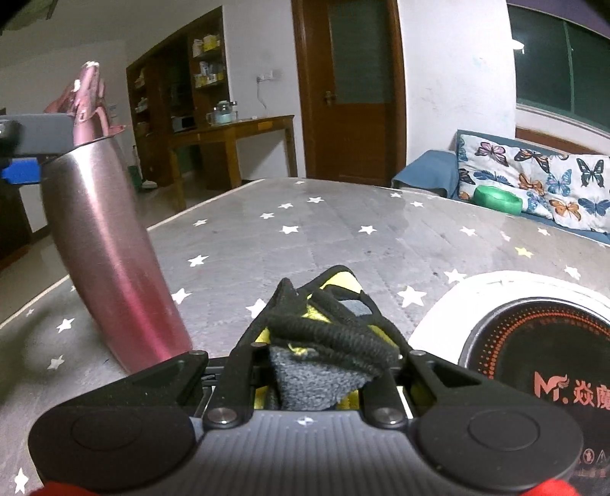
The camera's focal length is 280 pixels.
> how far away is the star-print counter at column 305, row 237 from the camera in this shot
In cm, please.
Approx. 32.5cm
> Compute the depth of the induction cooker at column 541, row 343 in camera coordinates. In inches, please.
Approx. 5.5in
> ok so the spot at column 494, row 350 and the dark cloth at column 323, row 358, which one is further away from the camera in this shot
The spot at column 494, row 350
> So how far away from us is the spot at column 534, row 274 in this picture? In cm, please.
Approx. 20.6cm
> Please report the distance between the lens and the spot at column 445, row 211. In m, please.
Approx. 0.356m
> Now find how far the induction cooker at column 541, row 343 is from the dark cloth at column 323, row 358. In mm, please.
Approx. 175mm
